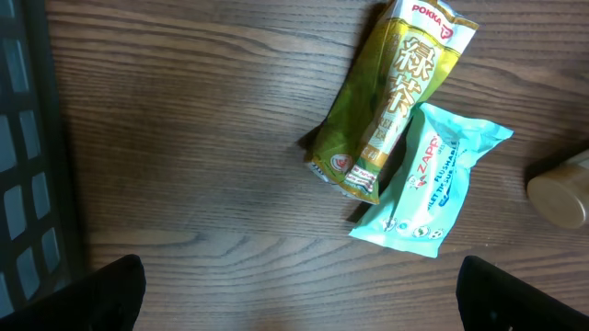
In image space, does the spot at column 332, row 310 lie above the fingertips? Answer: no
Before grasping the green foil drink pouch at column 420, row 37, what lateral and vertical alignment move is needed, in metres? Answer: right by 0.073, then up by 0.064
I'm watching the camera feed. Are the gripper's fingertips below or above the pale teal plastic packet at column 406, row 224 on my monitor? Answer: below
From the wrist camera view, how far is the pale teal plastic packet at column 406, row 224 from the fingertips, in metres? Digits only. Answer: 0.163
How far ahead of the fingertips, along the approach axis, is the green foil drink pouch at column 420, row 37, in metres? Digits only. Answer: 0.117
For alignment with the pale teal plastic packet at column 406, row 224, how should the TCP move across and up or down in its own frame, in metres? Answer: right by 0.087, then down by 0.071
